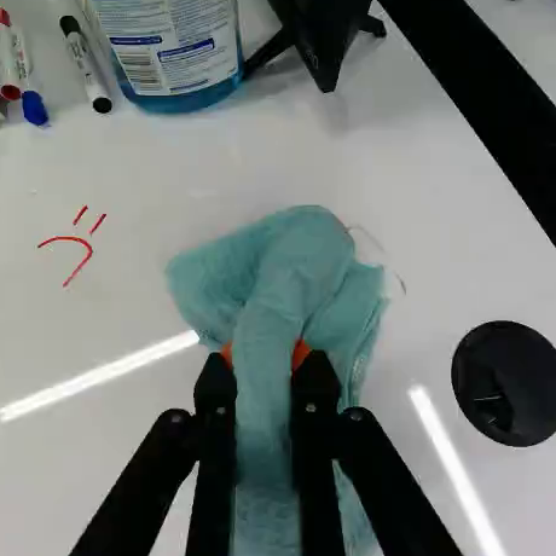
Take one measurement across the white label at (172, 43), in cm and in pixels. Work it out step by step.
Actual size ≈ 9.4 cm
Endpoints: (110, 43), (237, 43)
Size in pixels = 237 - 110 = 127 px
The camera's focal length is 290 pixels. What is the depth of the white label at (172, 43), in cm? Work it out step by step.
Distance = focal length * actual size / size in pixels = 290 * 9.4 / 127 = 21.5 cm
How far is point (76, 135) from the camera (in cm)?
26.5
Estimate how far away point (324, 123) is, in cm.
26.6
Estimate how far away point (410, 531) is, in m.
0.084
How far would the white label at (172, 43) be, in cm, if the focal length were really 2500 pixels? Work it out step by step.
Distance = focal length * actual size / size in pixels = 2500 * 9.4 / 127 = 185.0 cm
